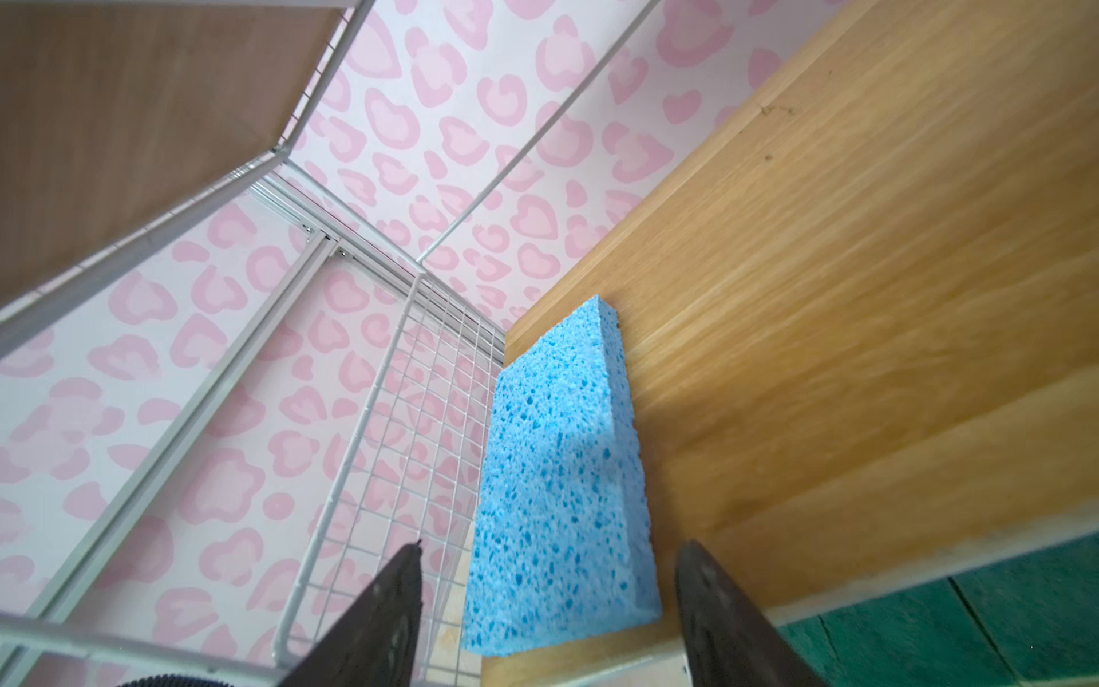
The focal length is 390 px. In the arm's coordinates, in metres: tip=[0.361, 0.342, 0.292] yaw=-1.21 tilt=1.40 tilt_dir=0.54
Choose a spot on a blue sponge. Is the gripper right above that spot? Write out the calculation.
Blue sponge: pixel (562, 571)
Spot straight below the gripper: (605, 591)
Offset right in the image ≈ -0.016 m
Offset up in the image ≈ 0.009 m
Image right, in the arm's axes = (cos(yaw), sin(yaw)) = (cos(-1.21), sin(-1.21)) = (0.353, -0.936)
Image up, in the arm's axes = (-sin(yaw), cos(yaw)) = (0.936, 0.353)
Move = offset right · image right + offset up · image up = -0.016 · (0.353, -0.936) + 0.009 · (0.936, 0.353) = (0.003, 0.018) m
Target = tip + move = (0.361, 0.342) + (0.003, 0.018) = (0.364, 0.360) m
Distance to move = √(0.003² + 0.018²) = 0.018 m
Lined up (within 0.02 m)? 0.018 < 0.02, so yes
